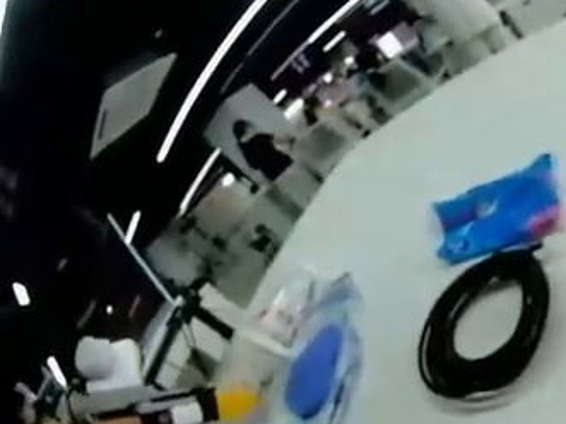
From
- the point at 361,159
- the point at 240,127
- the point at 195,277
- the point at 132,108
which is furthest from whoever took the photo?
the point at 195,277

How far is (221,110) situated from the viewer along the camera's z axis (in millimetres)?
5204

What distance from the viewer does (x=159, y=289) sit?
0.705 meters

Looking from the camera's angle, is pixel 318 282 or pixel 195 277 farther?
pixel 195 277

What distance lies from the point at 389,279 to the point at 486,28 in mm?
2687

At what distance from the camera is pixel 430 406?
0.197 m

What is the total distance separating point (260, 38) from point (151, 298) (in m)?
5.126

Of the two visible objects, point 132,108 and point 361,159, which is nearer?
point 361,159

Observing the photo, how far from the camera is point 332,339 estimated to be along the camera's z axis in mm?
358

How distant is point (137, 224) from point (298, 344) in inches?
218.62

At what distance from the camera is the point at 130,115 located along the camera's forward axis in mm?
3349

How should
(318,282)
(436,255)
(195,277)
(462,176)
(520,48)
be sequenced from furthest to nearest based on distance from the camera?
1. (195,277)
2. (520,48)
3. (318,282)
4. (462,176)
5. (436,255)

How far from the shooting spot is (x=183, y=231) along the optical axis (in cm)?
541.7

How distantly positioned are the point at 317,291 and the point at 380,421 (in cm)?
27.6

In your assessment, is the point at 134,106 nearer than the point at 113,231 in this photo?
No

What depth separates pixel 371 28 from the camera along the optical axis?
3.082 m

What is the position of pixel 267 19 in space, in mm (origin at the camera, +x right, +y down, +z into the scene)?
(-453, -2877, 4901)

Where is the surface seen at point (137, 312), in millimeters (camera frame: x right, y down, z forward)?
(-379, 219, 841)

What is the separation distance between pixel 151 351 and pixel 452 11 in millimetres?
2731

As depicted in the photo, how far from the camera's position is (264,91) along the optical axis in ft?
17.179

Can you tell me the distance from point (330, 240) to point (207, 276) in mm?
4941

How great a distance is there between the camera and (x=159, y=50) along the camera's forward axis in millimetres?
3111

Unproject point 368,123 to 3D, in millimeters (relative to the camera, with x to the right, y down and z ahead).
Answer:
(738, -836, 3250)
